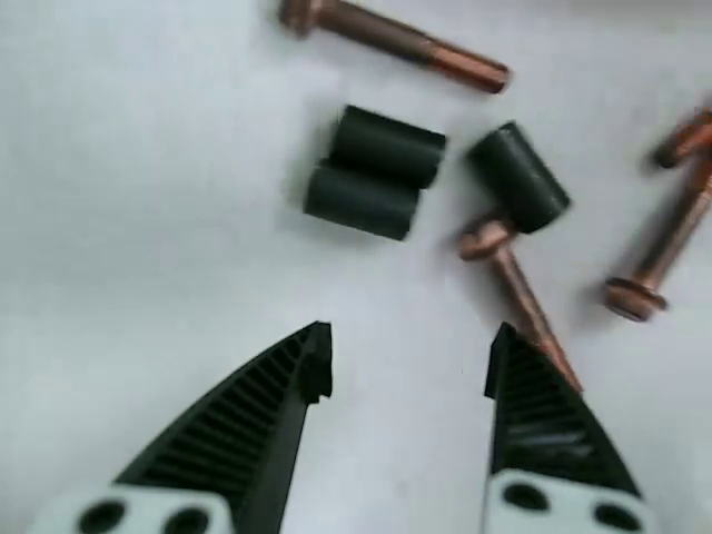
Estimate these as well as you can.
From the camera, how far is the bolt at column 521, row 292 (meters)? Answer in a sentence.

The range from the camera to the bolt at column 521, row 292 is 0.17 meters.

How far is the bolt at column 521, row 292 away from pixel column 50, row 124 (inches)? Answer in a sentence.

A string stretched from the bolt at column 521, row 292 to pixel column 50, row 124 would measure 6 inches.

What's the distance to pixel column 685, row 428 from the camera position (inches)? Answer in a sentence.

The range from the camera to pixel column 685, row 428 is 7 inches.

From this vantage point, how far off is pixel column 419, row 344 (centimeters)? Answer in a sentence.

In this image, the depth of pixel column 419, row 344 is roughly 17 centimeters.

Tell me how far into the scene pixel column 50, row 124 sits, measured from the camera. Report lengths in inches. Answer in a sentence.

The camera is separated from pixel column 50, row 124 by 6 inches.

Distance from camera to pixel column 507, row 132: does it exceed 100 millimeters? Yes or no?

yes

